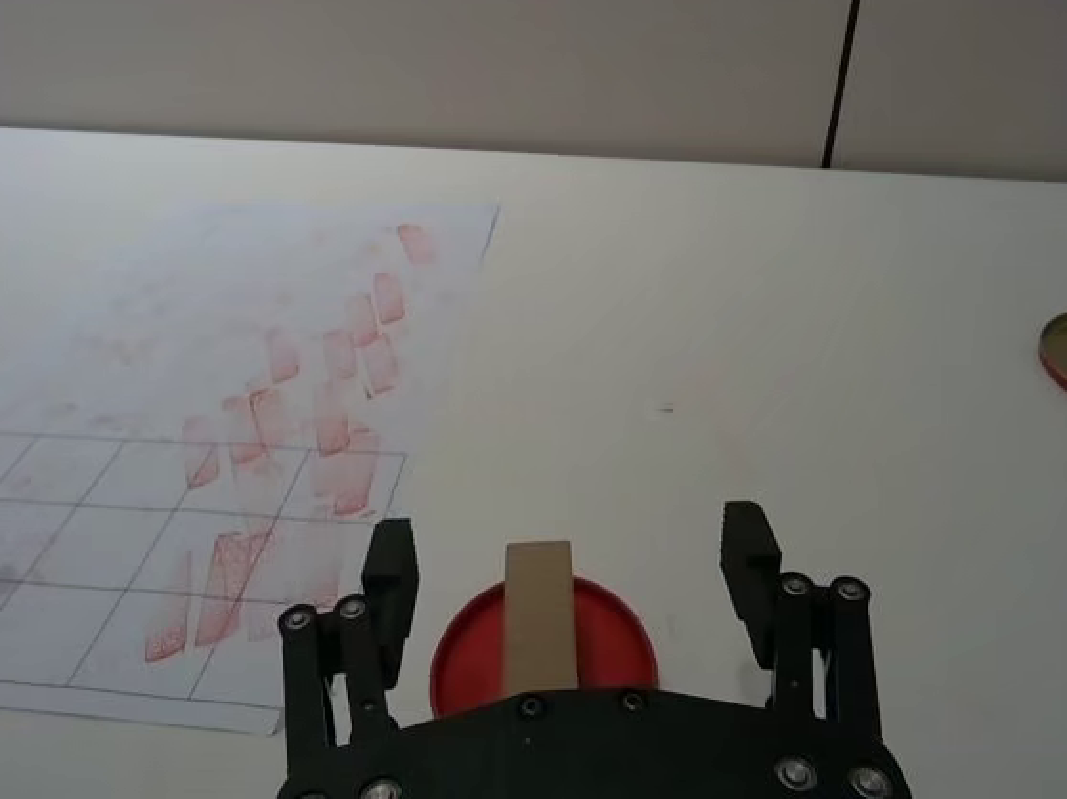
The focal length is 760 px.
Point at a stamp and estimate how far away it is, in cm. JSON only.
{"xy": [538, 618], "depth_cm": 19.8}
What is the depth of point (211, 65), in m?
0.482
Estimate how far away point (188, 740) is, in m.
0.217
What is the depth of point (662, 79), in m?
0.434
